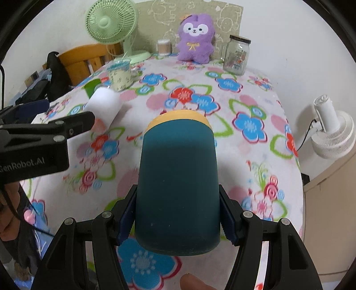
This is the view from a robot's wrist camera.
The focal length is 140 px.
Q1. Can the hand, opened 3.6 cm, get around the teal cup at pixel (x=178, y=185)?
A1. No

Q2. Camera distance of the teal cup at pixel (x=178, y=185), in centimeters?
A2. I'd say 8.2 cm.

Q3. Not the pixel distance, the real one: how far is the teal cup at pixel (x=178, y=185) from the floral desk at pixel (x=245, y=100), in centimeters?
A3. Around 31.5 cm, point to point.

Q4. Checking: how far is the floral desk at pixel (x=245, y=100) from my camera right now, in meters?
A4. Roughly 0.300 m from the viewpoint.

